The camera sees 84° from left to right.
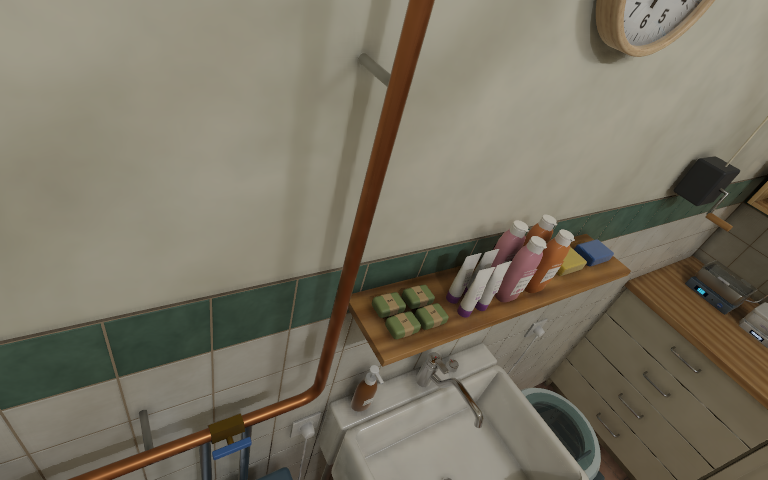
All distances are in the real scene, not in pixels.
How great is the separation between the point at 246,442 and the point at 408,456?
700 mm

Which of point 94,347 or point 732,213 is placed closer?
point 94,347

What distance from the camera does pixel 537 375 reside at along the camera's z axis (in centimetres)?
231.8

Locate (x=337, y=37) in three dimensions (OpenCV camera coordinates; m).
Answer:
(-0.057, -0.248, 0.518)

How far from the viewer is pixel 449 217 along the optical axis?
2.938ft

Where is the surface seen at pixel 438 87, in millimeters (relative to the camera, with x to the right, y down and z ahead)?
(83, -233, 648)

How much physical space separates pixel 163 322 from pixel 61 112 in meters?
0.36

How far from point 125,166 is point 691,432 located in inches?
90.45

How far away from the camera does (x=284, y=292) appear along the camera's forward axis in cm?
77.8

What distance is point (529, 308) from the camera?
98.6cm

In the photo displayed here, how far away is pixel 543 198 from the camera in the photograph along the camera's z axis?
104.4cm

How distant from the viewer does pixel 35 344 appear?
58.6cm

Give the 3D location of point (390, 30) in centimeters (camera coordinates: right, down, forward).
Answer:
(0.8, -27.0, 54.6)

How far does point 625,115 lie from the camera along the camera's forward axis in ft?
3.21

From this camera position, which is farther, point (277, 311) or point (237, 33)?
point (277, 311)

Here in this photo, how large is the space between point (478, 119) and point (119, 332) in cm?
67.5

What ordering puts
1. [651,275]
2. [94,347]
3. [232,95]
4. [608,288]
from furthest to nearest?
[651,275]
[608,288]
[94,347]
[232,95]

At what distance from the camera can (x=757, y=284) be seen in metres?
2.04

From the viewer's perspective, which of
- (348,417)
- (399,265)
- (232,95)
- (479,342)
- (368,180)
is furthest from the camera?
(479,342)

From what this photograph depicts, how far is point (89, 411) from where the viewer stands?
28.71 inches

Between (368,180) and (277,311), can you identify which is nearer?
(368,180)

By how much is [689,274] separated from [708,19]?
1596mm

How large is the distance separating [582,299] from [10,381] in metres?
1.80
